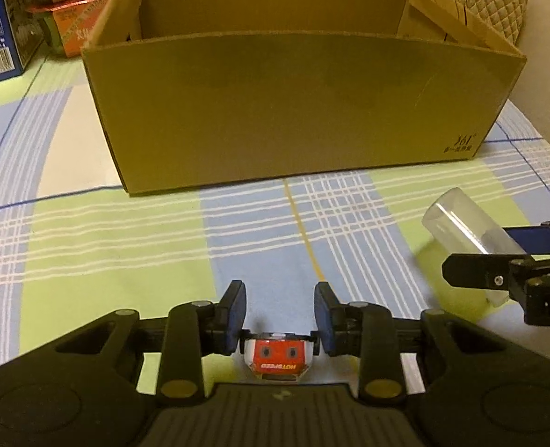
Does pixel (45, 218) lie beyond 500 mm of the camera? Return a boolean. False
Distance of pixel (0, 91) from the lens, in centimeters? 33 cm
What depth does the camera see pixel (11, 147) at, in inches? 11 in
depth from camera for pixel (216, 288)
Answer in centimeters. 22 cm
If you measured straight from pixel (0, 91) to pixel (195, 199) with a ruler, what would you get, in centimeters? 35 cm
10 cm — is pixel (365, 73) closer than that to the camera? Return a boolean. False
